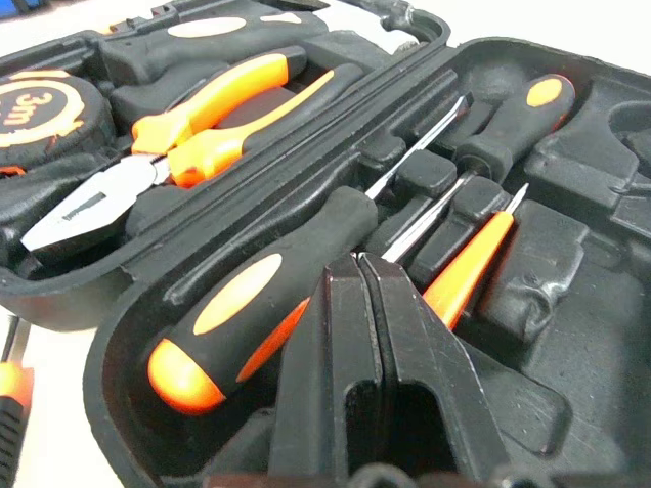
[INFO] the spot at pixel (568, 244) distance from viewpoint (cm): 12.0
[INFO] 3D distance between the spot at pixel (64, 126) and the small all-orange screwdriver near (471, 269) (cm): 14.7
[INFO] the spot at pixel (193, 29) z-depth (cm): 19.1
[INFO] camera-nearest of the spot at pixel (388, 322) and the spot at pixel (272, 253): spot at pixel (388, 322)
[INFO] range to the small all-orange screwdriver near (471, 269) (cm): 11.2
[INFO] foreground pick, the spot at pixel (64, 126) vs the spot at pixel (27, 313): spot at pixel (27, 313)
